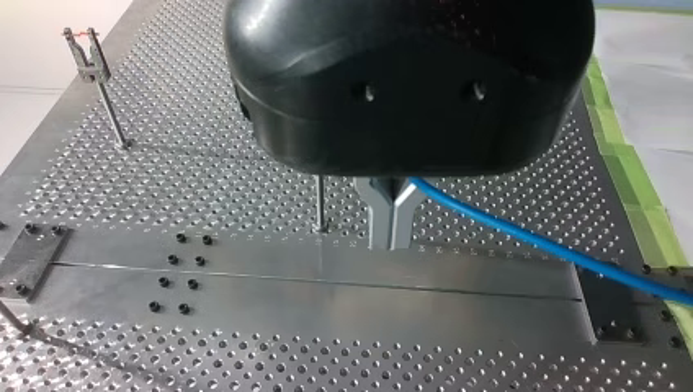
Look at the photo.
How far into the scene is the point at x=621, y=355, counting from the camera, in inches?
19.4 in

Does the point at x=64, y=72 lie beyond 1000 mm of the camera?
yes

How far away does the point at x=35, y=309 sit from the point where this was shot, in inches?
20.0 in

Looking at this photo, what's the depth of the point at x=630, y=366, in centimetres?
48.5 cm

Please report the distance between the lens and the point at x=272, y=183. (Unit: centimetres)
63.8 cm

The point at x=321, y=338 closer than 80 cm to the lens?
yes

